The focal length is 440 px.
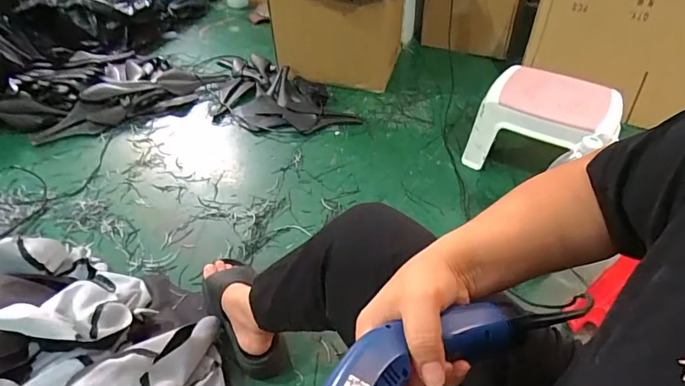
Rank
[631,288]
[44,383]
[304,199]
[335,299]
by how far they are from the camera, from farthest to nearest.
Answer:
[304,199]
[44,383]
[335,299]
[631,288]

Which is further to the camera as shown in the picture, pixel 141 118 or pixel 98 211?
pixel 141 118

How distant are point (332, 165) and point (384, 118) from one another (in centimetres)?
25.1

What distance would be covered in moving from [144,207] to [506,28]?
127.4cm

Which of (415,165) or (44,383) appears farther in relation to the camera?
(415,165)

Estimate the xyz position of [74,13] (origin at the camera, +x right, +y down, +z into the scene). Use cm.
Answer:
(-87.9, -58.9, 145.9)

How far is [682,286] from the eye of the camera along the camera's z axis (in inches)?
8.98

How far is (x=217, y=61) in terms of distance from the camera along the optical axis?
5.011 ft

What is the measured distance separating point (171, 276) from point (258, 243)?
0.634 feet

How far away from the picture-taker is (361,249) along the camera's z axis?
0.500 meters

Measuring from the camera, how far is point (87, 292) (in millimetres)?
771

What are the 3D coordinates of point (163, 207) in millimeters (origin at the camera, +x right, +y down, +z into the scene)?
(-433, 35, 1073)

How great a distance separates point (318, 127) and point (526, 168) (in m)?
0.575

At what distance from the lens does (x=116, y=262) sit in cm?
97.1

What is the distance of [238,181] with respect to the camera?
1140mm

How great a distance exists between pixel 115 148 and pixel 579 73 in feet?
4.298

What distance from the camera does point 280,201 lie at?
1092mm

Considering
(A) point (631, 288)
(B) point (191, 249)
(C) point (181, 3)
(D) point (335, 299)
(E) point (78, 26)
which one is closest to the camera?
(A) point (631, 288)

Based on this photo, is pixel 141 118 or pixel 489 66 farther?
pixel 489 66

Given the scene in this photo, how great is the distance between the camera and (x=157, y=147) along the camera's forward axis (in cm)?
122.7

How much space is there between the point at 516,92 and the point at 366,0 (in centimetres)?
47.3

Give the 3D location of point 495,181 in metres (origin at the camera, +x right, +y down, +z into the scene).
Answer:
(0.384, -0.029, 1.110)

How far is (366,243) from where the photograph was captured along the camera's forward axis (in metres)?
0.503
